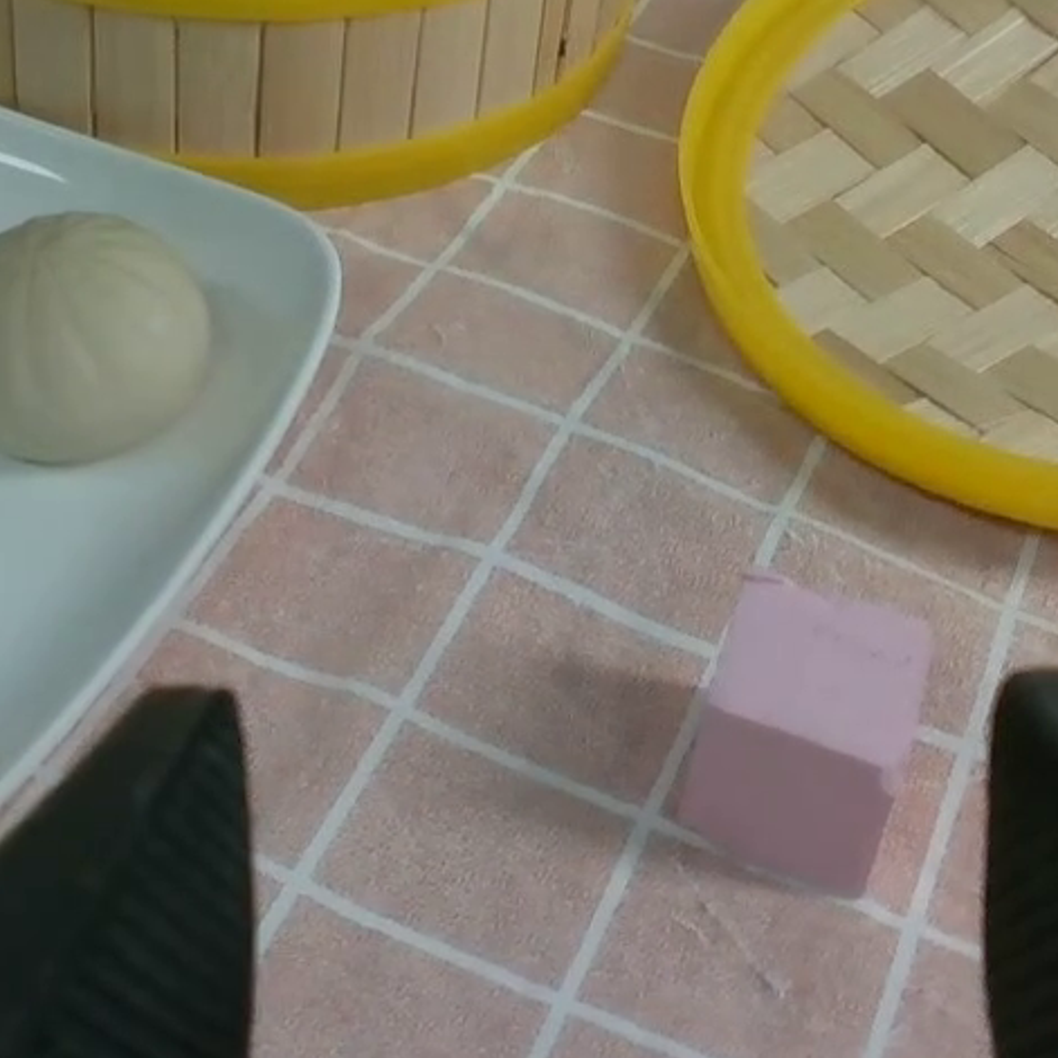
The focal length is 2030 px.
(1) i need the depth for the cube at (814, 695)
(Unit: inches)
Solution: 13.2 inches
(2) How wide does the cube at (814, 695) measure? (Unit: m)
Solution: 0.034 meters
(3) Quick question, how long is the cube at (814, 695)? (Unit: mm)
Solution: 48 millimeters
